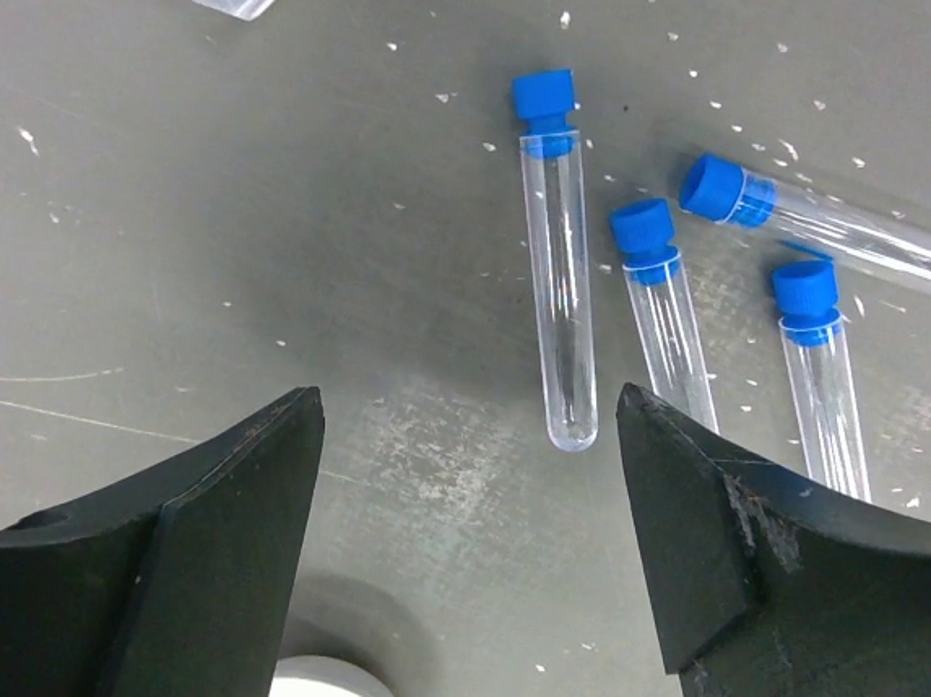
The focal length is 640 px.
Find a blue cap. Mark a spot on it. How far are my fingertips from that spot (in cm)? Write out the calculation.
Where the fingertips would meet: at (467, 404), depth ~ 14.9 cm
Blue cap: at (803, 285), depth ~ 13.8 cm
Forward = object depth - fingertip depth = 13.8 - 14.9 = -1.1 cm
Right of the fingertips ~ 7.4 cm
Down from the fingertips ~ -2.7 cm
Distance = sqrt(forward**2 + right**2 + down**2) = sqrt((-1.1)**2 + 7.4**2 + (-2.7)**2) = 8.0 cm
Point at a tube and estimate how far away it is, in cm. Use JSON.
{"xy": [644, 231], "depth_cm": 13.6}
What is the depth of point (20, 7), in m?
0.143
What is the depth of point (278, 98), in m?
0.145
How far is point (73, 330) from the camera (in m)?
0.166
